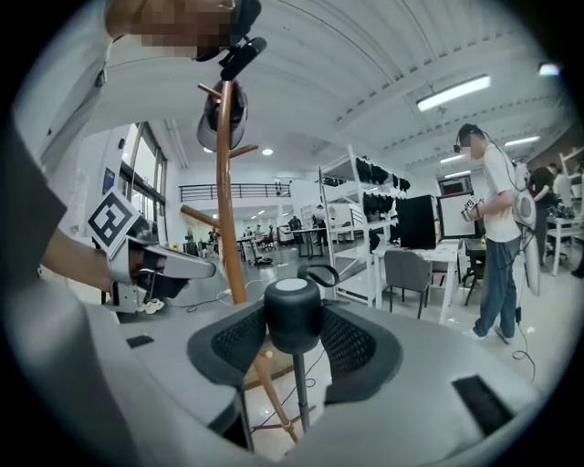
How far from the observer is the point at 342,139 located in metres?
2.416

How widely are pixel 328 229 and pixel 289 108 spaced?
195.0 cm

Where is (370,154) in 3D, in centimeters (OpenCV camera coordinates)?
(200.4, -192.6, 299.2)

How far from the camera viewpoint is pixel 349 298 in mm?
1767

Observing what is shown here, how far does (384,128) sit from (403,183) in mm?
1258

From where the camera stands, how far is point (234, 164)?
6.516m

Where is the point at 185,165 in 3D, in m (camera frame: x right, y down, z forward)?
(-5.045, -3.002, 5.119)

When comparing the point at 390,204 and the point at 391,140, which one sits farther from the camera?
the point at 391,140

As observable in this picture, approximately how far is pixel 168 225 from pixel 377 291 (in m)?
6.750

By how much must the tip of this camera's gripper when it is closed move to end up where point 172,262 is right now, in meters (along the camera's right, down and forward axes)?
(-0.149, -0.010, 0.035)

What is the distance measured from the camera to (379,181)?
5.510ft

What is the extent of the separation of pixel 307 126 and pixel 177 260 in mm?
2626

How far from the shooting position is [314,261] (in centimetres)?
313.7

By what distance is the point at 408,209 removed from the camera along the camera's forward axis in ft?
3.511

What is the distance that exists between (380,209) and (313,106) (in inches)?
72.31

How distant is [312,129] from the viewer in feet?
6.783

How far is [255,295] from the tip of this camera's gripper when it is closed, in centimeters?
188.1

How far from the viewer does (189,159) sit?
495.2 cm

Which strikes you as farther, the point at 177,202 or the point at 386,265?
the point at 177,202

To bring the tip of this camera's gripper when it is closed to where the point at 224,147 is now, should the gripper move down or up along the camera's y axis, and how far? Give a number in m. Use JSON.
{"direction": "up", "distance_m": 0.251}

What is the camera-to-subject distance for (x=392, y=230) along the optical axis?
5.702 ft

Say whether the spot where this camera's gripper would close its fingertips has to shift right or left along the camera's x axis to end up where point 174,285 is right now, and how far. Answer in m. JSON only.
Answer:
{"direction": "left", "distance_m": 0.175}

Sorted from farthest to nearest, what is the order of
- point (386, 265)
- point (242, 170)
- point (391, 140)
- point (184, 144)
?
point (242, 170), point (184, 144), point (391, 140), point (386, 265)

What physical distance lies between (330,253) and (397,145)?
345.8cm

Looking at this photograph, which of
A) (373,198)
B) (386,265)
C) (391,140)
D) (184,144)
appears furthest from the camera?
(184,144)

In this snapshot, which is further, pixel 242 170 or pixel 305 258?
pixel 242 170

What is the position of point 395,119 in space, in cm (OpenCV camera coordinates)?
(198.0, -213.4, 183.3)
